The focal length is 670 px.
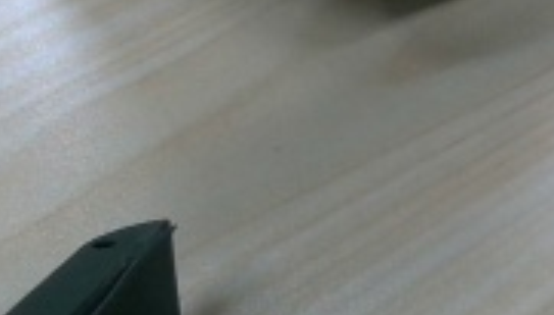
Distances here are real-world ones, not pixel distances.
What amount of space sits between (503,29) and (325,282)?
68mm

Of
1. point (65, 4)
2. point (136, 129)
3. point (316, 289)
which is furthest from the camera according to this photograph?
point (65, 4)

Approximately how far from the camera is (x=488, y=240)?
11.1 centimetres

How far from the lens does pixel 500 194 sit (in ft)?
0.380

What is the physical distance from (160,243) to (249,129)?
49 millimetres

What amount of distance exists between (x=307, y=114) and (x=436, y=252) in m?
0.038

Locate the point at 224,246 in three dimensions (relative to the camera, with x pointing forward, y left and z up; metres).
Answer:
(0.117, 0.009, -0.016)

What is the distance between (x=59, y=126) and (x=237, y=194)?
39 mm

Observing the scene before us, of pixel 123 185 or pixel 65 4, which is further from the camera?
pixel 65 4

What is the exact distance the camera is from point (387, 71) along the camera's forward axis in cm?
13.5

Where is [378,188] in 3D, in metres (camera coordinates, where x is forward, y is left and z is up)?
(0.120, -0.019, -0.006)

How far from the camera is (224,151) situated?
0.421 ft

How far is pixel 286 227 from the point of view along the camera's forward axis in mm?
118

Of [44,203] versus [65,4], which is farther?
[65,4]

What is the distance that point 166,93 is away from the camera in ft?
0.453

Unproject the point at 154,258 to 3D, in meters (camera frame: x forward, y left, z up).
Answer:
(0.084, 0.015, -0.012)

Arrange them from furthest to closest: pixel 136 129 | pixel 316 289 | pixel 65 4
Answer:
pixel 65 4
pixel 136 129
pixel 316 289

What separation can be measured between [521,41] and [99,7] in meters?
0.091

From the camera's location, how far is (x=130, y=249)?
8.2 centimetres

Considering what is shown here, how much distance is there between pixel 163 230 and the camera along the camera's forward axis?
0.087 metres

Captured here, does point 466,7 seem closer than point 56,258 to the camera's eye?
No

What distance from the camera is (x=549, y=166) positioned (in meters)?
0.118
